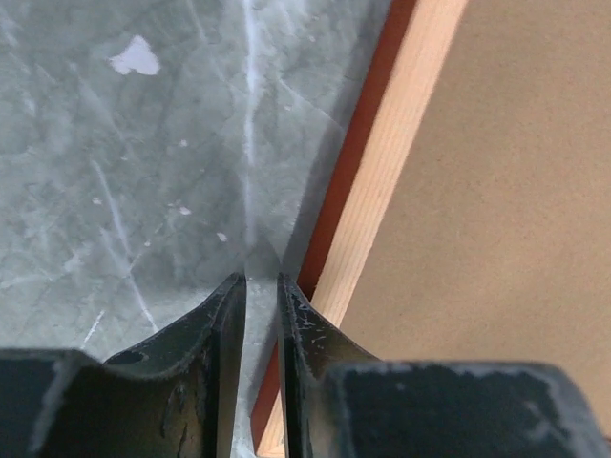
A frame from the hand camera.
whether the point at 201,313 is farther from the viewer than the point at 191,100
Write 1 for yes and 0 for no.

0

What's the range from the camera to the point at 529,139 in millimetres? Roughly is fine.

approx. 156 mm

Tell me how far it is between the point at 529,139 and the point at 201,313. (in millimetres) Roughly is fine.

approx. 132 mm

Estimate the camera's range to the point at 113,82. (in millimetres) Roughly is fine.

approx. 116 mm

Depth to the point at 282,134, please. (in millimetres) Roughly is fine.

approx. 135 mm

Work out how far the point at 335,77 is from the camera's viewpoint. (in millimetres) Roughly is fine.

approx. 133 mm

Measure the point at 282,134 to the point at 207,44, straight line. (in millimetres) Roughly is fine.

approx. 35 mm

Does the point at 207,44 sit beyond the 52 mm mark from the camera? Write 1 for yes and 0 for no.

1

